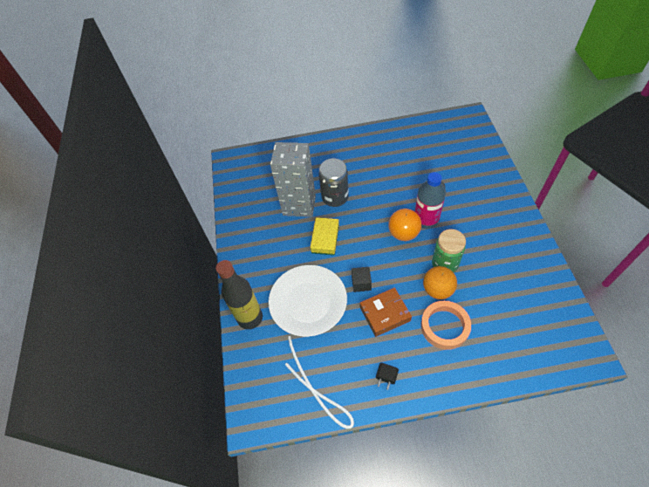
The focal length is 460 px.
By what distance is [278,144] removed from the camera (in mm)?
1060

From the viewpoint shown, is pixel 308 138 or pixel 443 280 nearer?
pixel 443 280

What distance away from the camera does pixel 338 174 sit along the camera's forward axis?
1104 millimetres

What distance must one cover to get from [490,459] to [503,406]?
18.2 centimetres

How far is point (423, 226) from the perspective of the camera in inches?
44.67

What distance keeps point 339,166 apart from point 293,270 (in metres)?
0.278

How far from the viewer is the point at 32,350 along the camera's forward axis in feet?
1.904

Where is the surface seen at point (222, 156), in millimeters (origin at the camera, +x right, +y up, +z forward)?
(-295, 250, 1322)

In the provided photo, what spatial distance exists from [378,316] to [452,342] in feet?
0.531

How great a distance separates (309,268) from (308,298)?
0.234ft

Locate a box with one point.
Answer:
(385,312)

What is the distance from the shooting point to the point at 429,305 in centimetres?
100.4

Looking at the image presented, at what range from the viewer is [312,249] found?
1106 mm

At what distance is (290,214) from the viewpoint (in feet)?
3.884

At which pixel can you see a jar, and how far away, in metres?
[449, 250], 0.984 metres

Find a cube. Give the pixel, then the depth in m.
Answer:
(361, 279), 1.030 m

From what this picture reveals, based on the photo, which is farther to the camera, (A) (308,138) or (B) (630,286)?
(B) (630,286)

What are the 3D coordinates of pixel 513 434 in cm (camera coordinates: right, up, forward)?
(62.4, -62.9, 151.7)

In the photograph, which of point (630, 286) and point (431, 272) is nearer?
point (431, 272)

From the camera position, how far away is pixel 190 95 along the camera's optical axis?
255.9cm

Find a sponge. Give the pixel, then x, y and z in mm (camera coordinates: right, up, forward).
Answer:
[324,236], at (1, 18, 1116)
